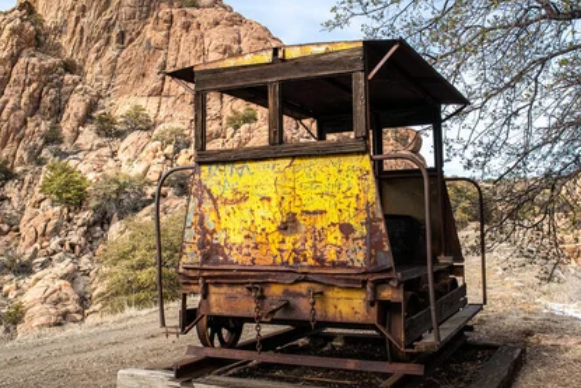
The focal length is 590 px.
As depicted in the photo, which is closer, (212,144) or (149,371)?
(149,371)

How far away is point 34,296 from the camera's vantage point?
1234 inches

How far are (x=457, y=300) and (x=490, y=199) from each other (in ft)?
4.15

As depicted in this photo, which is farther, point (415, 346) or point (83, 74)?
point (83, 74)

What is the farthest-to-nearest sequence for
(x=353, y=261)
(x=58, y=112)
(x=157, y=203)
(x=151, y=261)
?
1. (x=58, y=112)
2. (x=151, y=261)
3. (x=157, y=203)
4. (x=353, y=261)

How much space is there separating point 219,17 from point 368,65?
204 ft

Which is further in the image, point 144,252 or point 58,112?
point 58,112

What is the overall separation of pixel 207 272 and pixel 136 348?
3.20 m

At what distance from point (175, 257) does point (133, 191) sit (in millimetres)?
21400

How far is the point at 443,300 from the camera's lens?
5.89 meters

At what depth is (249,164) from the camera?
5491mm

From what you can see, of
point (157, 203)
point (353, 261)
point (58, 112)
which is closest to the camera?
point (353, 261)

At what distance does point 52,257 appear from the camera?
131 feet

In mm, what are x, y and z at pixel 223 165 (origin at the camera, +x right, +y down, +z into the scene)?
(-635, -267, 5623)

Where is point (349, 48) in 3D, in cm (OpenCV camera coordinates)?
(51, -127, 511)

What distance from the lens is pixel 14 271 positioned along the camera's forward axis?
1495 inches

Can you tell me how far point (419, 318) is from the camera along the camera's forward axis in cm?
517

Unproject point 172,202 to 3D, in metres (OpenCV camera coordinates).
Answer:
(-8.59, 0.61, 43.61)

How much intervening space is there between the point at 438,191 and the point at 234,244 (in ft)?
9.49

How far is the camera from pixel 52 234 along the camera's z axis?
139 ft

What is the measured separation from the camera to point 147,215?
39.6 m

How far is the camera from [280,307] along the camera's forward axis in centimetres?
514

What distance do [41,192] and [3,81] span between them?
51.9 feet
